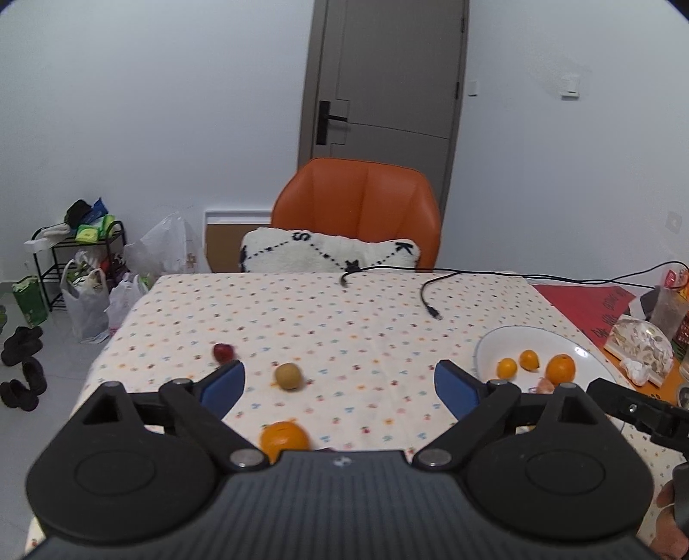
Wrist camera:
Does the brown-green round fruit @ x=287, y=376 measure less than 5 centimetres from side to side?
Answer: Yes
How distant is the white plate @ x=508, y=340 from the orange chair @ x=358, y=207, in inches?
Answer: 25.6 inches
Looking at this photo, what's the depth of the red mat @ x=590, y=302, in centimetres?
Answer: 55.6 centimetres
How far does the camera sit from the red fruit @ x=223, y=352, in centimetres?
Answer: 31.2 centimetres
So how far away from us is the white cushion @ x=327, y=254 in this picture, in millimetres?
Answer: 818 millimetres
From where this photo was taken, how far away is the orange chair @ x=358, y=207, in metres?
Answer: 0.911 metres
